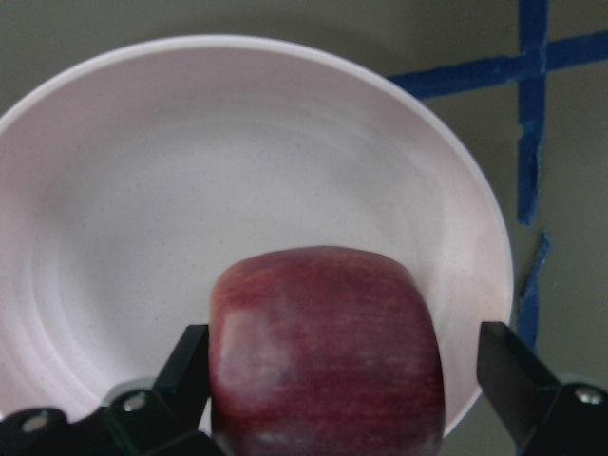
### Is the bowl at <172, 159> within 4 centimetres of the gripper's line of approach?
no

